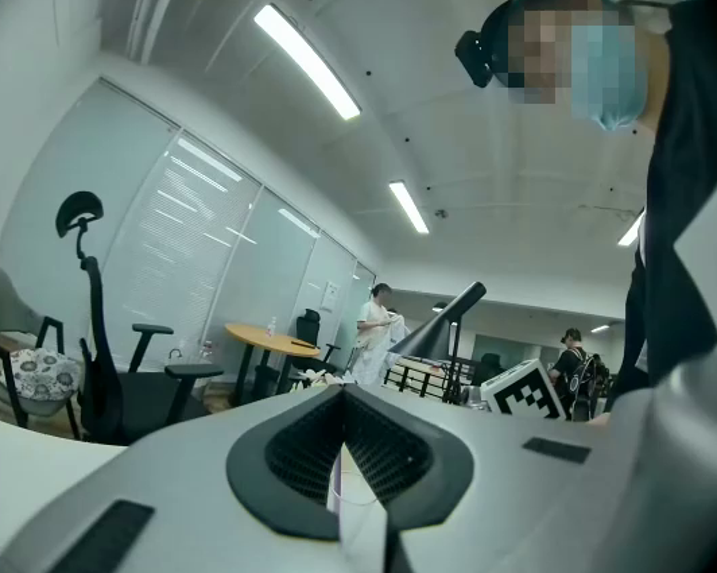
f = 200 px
What's the camera depth reading for the point at (345, 202)?
3.35 meters
Is the point at (407, 256) more remote from the camera than the point at (375, 154)? Yes or no?
yes
Depth of the point at (329, 155) from the viewer?
2.86 meters
In terms of depth, which comes first from the camera: the point at (270, 320) or the point at (460, 255)?
the point at (270, 320)
